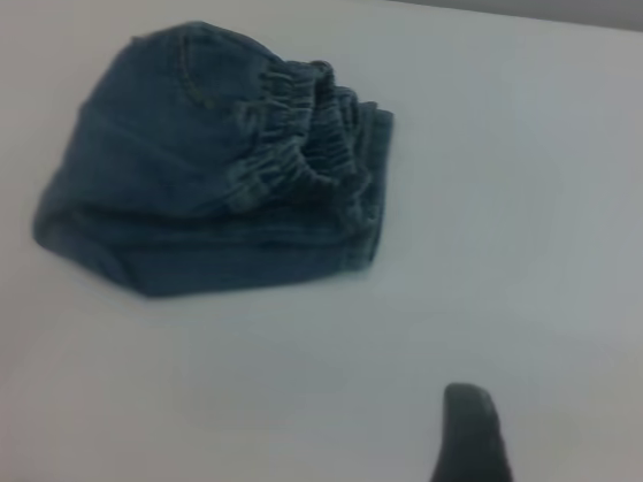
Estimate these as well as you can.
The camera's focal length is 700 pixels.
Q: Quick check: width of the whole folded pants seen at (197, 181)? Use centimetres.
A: 26.5 centimetres wide.
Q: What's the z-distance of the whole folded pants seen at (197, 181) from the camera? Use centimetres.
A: It's 53.2 centimetres away.
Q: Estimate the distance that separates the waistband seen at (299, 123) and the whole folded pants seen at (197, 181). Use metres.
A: Somewhere around 0.090 metres.
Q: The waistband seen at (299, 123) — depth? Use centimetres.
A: 54.2 centimetres.
